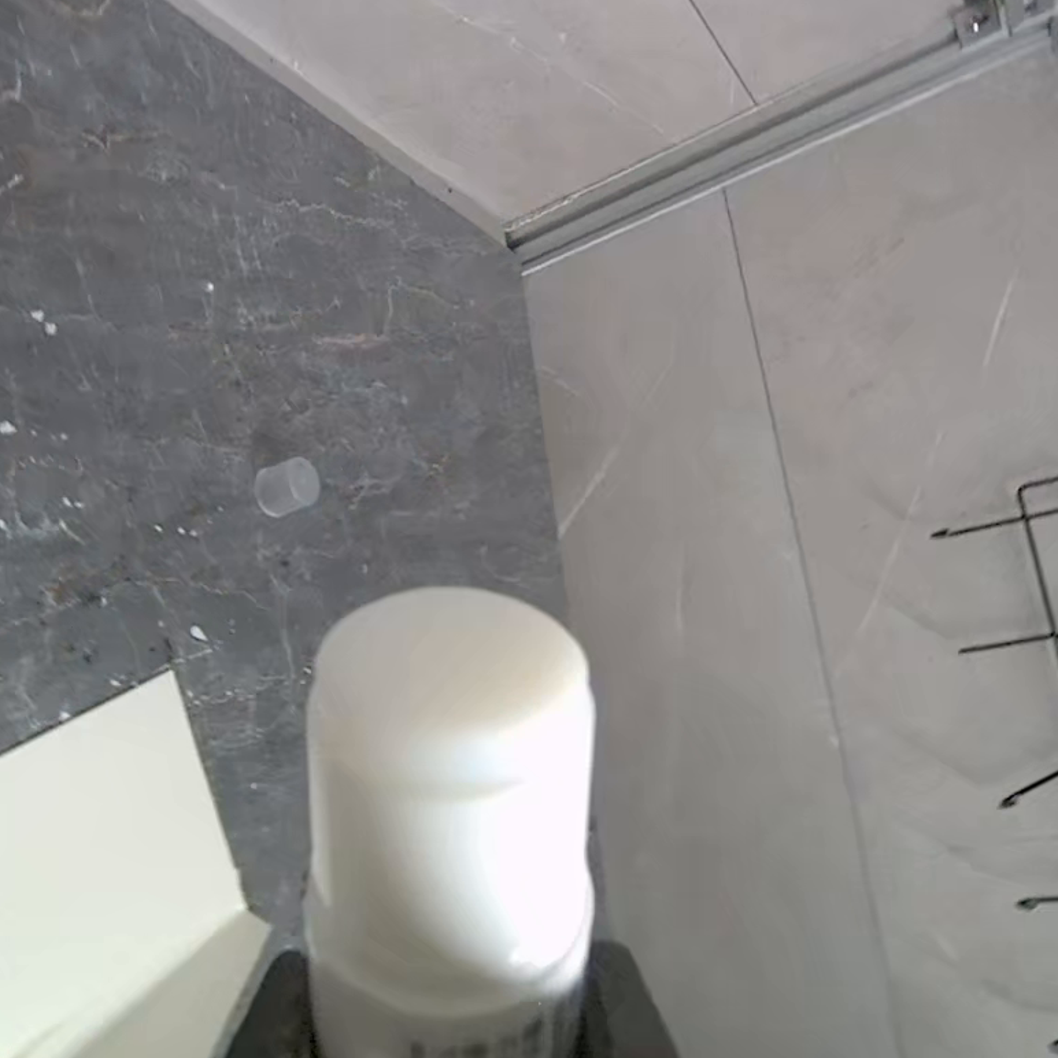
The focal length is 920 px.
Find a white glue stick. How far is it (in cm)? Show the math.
Location: (448, 705)
Endpoints: (307, 940), (588, 940)
Size in the image = 588 - 307 = 281 px
Real size ~ 2.3 cm
Distance = focal length * real size / size in the image = 920 * 2.3 / 281 = 7.5 cm
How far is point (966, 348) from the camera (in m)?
0.67
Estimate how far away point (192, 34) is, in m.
0.53
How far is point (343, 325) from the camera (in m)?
0.59
